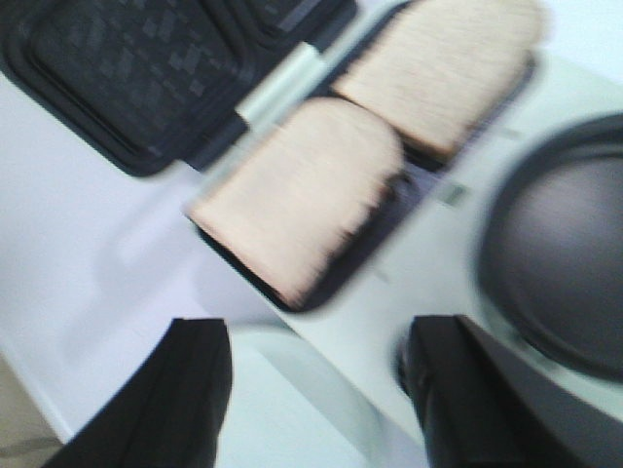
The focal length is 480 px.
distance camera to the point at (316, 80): 380 mm
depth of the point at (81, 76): 284 mm
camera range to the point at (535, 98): 319 mm
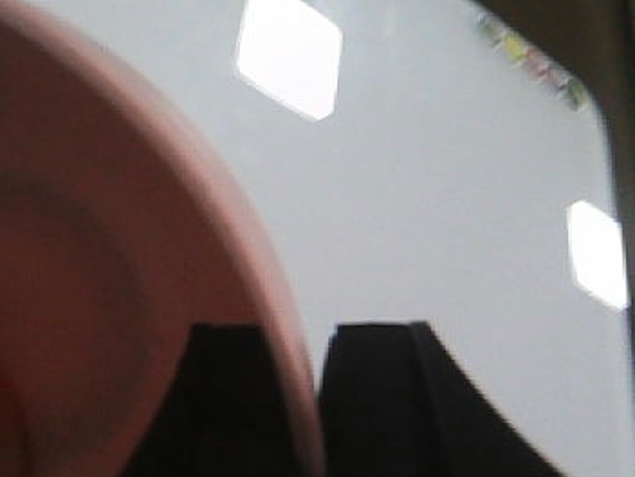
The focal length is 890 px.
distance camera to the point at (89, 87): 139 mm
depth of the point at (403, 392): 103 mm
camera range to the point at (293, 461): 90 mm
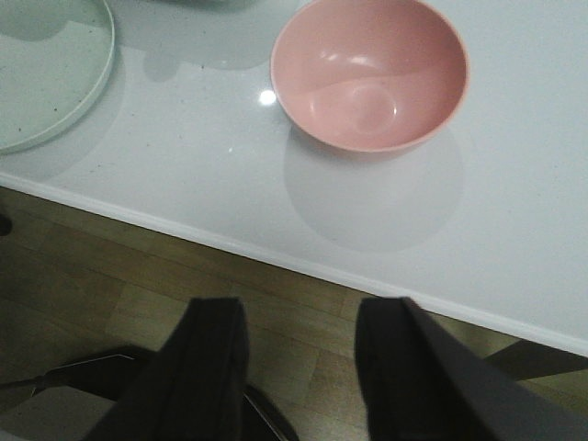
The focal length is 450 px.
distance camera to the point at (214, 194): 345 mm
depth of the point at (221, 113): 370 mm
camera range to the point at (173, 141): 361 mm
